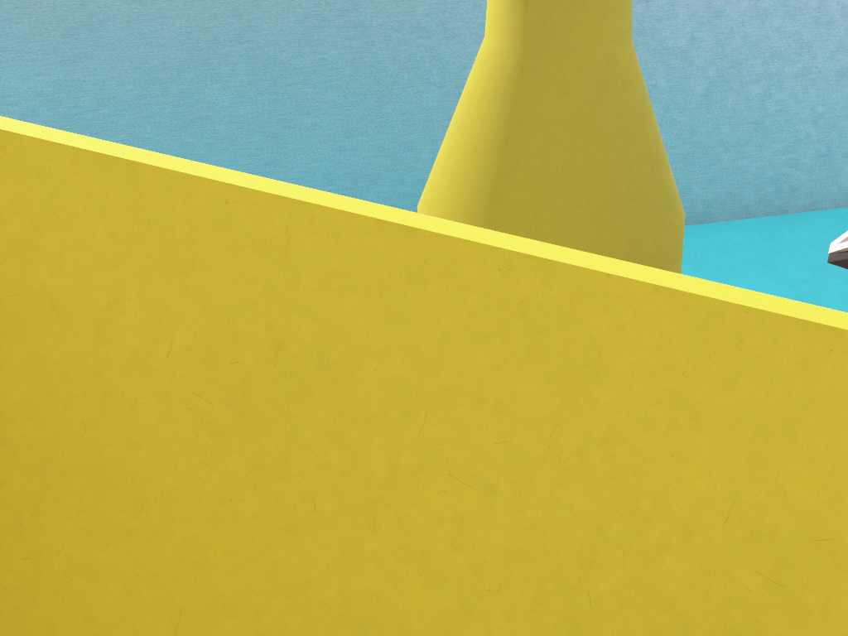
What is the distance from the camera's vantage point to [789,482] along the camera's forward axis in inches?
11.68

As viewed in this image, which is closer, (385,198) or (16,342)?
(16,342)

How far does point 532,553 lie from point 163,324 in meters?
0.085

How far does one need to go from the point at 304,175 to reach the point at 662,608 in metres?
2.487

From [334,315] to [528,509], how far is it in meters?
0.048

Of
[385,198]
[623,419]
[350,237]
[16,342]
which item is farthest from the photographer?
[385,198]

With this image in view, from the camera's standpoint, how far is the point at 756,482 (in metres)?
0.300

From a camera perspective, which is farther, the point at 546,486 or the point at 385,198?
the point at 385,198

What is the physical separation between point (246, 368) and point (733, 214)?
9.124ft

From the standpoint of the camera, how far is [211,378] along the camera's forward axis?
363 mm

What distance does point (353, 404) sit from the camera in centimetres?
34.4

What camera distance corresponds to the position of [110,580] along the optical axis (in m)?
0.396

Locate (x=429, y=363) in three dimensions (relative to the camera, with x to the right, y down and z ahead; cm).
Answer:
(0.1, 0.8, 33.2)

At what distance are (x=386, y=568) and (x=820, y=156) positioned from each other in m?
2.849

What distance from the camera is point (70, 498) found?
397 mm

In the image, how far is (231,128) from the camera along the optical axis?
8.920 feet

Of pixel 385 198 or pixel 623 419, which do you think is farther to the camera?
pixel 385 198

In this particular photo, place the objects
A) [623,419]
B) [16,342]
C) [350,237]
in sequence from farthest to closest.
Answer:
[16,342], [350,237], [623,419]

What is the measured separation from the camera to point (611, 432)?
313 millimetres

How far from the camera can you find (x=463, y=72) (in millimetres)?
2826

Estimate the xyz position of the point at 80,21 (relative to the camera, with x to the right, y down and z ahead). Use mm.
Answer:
(-448, -387, 2589)

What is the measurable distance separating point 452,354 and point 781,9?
2.762 meters

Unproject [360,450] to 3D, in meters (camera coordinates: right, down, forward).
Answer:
(-0.011, 0.023, 0.346)
